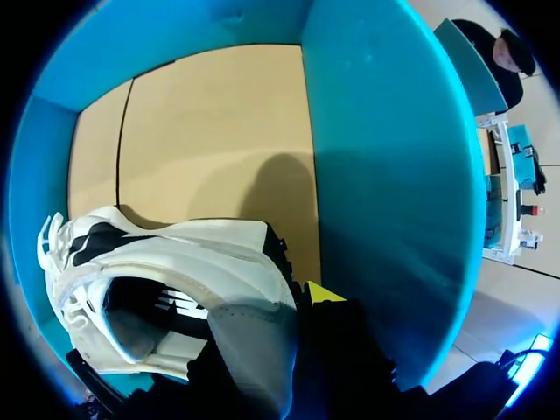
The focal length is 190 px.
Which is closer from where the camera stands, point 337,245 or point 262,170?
point 337,245

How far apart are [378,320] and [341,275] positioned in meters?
0.049

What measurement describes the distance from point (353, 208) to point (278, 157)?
83mm

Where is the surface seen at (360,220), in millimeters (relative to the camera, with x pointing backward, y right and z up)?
(-92, 36, -3)

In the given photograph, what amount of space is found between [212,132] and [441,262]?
0.178 metres

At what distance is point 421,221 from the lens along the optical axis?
0.051 metres

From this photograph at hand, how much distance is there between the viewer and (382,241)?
0.075m

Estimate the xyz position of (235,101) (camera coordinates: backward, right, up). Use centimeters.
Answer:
(-14.1, -5.2, 10.6)

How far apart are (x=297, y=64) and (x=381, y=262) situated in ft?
0.643

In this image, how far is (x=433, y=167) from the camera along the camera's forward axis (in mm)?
43

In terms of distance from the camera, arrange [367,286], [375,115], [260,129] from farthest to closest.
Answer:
[260,129], [367,286], [375,115]

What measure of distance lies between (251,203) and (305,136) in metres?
0.076

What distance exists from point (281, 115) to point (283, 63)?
2.69 inches

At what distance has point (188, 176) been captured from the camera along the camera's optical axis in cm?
14.2

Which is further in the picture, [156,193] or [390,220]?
[156,193]

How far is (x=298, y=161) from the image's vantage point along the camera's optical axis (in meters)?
0.155

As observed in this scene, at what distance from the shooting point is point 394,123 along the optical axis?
0.184ft

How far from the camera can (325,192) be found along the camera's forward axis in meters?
0.141

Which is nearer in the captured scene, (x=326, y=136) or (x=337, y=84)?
(x=337, y=84)

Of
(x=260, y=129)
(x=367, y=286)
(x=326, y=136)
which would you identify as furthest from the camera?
(x=260, y=129)

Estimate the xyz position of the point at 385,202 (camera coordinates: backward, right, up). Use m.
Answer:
(-0.071, 0.039, 0.005)

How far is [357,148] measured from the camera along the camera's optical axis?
8.7cm

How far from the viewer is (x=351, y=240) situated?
0.347ft
